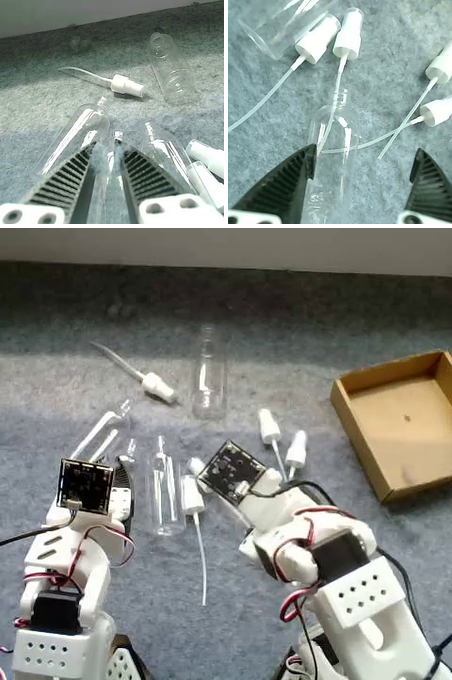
depth at the white plastic spray tops at x=442, y=109	19.9cm.
depth of the spot at pixel x=282, y=147	18.8cm.
depth of the grey cloth table cover at x=228, y=83	17.9cm.
foreground pick, the spot at pixel x=363, y=156 vs the spot at pixel x=275, y=188	The spot at pixel x=275, y=188.
depth reading for the spot at pixel x=343, y=84	20.1cm.
